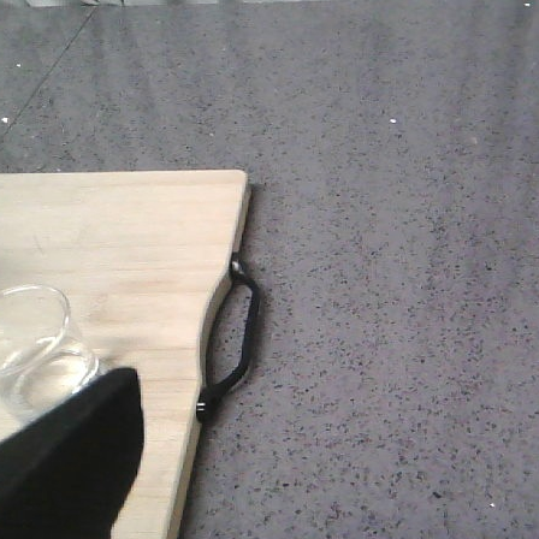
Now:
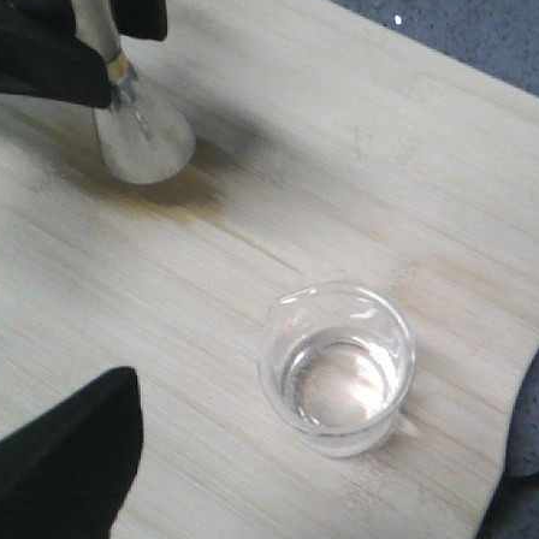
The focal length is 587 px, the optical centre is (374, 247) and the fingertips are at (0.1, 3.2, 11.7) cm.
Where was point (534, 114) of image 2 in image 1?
[168, 180]
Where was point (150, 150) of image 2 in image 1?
out of view
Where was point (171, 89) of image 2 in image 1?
out of view
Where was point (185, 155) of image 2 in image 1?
out of view
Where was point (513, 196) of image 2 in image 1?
[166, 229]
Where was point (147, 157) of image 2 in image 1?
out of view
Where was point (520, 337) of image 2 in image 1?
[192, 302]
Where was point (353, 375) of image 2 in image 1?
[65, 374]
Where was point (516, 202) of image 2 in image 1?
[169, 231]
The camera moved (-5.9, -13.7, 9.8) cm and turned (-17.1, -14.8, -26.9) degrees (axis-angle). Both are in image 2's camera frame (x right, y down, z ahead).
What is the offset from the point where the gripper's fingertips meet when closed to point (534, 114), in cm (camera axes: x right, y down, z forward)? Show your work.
In image 1: (168, 180)
Lens distortion: small
With the camera's turn undone = (168, 180) rotated by (17.1, 14.8, 26.9) degrees = (408, -54)
Disparity in y = -54 - 114 = -168 px
Pixels from centre = -54 - 247 = -301 px
Depth = (focal length · move down - pixels from centre · move ahead) / disparity = (587 · (-13.7) - (-301) · 9.8) / (-168) = (-8041.9 - (-2949.8)) / (-168) = -5092.1 / (-168) = 30.3 cm
Right of the camera = (x - centre x) · depth / focal length = (534 - 374) · 30.3 / 587 = 8.3 cm
Down from the camera = (y - centre y) · depth / focal length = (114 - 247) · 30.3 / 587 = -6.9 cm
Offset = (right, down, depth) - fingertips = (8.3, -6.9, 30.3) - (0.1, 3.2, 11.7) = (8.2, -10.1, 18.6) cm
Between the fingers? no
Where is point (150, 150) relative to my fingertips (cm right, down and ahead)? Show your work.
In image 1: out of view, so can't triangulate
Depth ≈ 24.1 cm
Right of the camera = (x - centre x) · depth / focal length = (150 - 374) · 24.1 / 587 = -9.2 cm
Down from the camera = (y - centre y) · depth / focal length = (150 - 247) · 24.1 / 587 = -4.0 cm
Offset = (right, down, depth) - fingertips = (-9.2, -4.0, 24.1) - (0.1, 3.2, 11.7) = (-9.3, -7.2, 12.4) cm
Between the fingers? no
